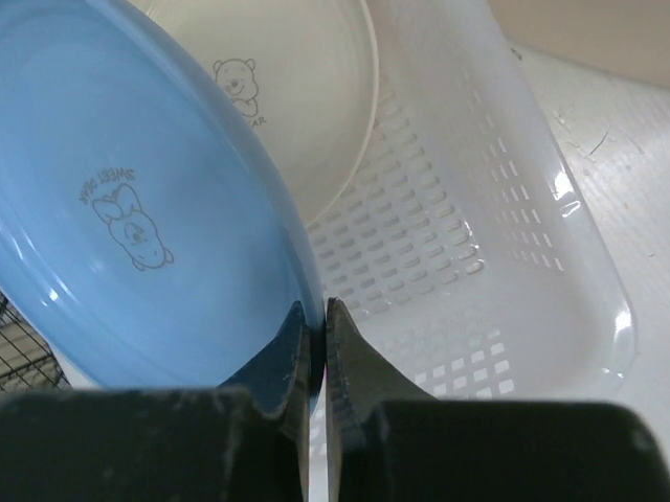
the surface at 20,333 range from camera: 0.342 m
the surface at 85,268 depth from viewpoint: 0.194 m
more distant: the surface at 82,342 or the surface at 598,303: the surface at 82,342
